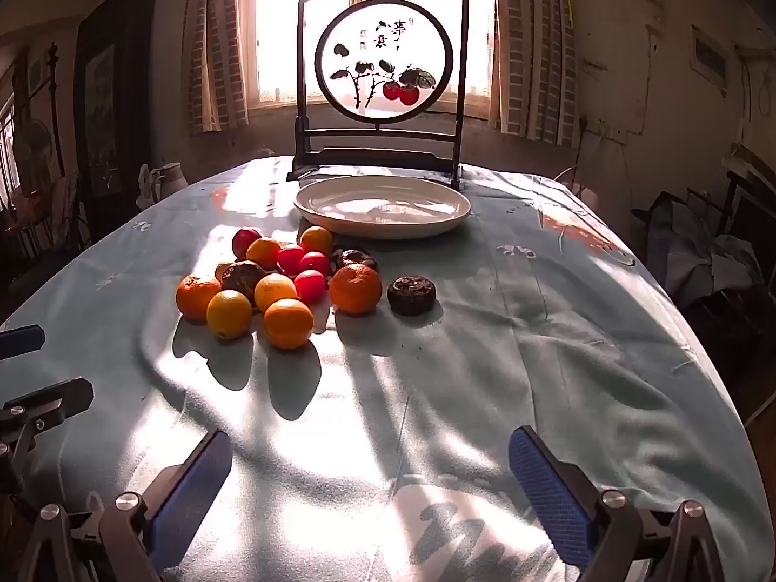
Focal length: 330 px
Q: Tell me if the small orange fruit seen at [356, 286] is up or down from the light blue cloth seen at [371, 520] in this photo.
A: Up
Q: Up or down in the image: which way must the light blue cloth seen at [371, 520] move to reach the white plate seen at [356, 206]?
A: Up
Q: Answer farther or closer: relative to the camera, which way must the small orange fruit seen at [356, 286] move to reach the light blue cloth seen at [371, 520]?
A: Closer
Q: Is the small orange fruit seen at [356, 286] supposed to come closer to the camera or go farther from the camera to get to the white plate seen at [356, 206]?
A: Farther
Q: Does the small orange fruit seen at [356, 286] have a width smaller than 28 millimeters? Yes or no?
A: No
